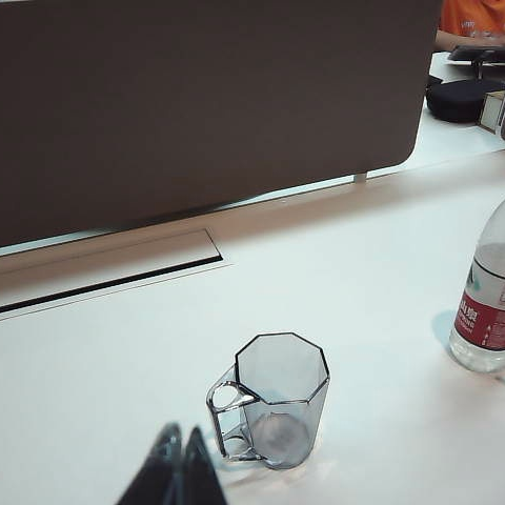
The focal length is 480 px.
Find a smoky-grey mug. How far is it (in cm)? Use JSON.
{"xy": [280, 404], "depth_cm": 37.0}
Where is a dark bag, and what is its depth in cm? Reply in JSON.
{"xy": [459, 97], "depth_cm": 108.8}
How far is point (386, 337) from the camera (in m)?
0.56
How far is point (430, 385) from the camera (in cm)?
50.5
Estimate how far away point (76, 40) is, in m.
0.58
